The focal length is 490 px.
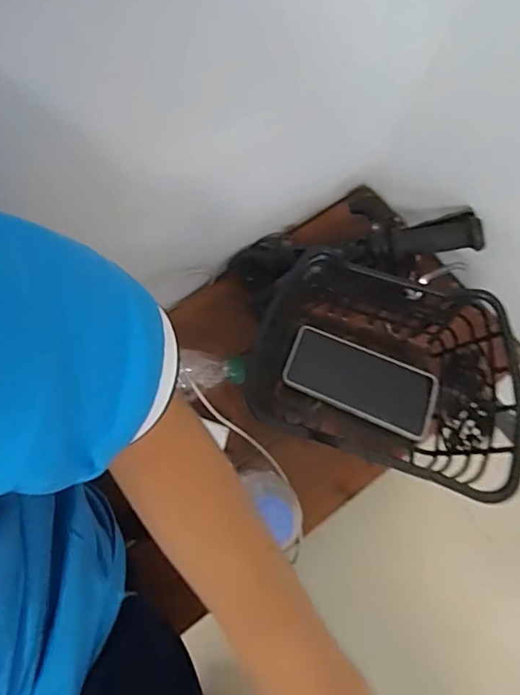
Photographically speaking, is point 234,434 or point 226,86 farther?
point 234,434

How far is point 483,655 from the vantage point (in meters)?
0.75

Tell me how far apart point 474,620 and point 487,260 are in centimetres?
45.8

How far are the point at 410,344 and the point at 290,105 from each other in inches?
14.25

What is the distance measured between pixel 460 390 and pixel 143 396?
0.45 m

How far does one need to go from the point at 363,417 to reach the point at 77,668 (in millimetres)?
368

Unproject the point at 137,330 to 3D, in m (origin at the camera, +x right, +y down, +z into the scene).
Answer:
(-0.057, -0.009, 0.222)

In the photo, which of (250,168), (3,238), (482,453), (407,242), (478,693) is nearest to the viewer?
(3,238)

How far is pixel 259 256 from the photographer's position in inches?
24.94

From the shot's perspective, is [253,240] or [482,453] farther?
[253,240]

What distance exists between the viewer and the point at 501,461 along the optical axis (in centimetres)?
51.7

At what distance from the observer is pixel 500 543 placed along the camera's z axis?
76.1 centimetres

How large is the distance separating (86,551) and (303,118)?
40.5 cm

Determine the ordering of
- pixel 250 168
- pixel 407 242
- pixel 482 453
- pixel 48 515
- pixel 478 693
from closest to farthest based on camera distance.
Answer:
pixel 48 515, pixel 250 168, pixel 482 453, pixel 407 242, pixel 478 693

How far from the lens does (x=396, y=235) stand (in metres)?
0.60

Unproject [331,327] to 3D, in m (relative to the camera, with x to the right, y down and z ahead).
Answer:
(0.089, -0.034, 0.670)

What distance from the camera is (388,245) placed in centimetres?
60.3

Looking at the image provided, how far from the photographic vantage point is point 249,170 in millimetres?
474

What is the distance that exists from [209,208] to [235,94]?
6.31 inches

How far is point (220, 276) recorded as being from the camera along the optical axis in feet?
2.15

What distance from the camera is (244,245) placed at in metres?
0.63

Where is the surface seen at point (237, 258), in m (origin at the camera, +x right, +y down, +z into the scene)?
(-0.031, -0.119, 0.635)
